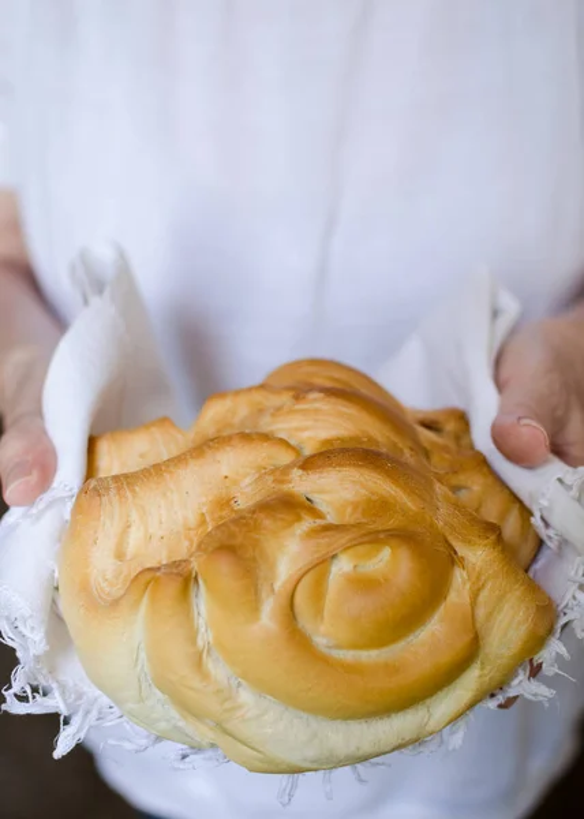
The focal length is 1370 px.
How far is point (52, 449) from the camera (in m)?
0.761
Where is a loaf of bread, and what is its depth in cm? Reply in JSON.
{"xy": [300, 573], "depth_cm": 65.3}
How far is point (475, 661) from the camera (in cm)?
68.0
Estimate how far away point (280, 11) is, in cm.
92.2
